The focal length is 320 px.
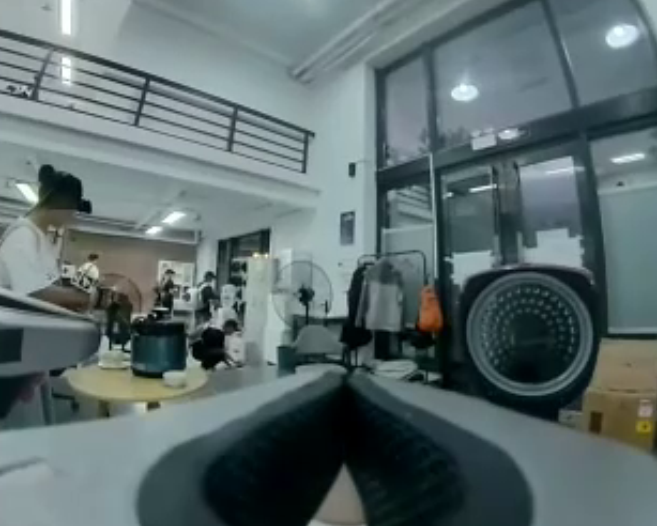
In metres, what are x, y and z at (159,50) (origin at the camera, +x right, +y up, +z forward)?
(-2.355, 2.804, 3.551)

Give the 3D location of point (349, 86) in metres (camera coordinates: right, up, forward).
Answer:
(0.305, 2.663, 4.416)

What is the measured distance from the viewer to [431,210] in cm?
361.6

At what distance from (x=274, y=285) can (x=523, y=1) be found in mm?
4946

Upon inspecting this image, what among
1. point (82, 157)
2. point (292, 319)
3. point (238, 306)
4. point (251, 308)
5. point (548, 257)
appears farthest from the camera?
point (238, 306)

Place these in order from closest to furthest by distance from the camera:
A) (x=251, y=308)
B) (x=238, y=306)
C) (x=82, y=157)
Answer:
(x=82, y=157) < (x=251, y=308) < (x=238, y=306)

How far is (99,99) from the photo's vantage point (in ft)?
10.36

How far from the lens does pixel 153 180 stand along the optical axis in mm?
3717

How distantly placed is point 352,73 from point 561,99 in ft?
10.06

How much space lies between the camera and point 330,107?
471.9 cm

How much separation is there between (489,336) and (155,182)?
14.045ft

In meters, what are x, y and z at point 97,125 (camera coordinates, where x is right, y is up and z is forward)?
(-2.547, 1.419, 2.917)

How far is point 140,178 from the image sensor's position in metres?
3.63

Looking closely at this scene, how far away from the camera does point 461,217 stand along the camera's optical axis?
3.31m

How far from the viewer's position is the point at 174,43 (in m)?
3.67

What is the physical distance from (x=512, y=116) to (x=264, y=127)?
3287 millimetres

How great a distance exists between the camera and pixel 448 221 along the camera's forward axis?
343.6 cm

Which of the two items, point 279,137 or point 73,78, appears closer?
point 73,78

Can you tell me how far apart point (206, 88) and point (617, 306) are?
5317 millimetres

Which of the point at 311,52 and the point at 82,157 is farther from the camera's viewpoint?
the point at 311,52

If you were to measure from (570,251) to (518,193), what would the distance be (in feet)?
2.47

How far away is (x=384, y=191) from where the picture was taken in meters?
4.23
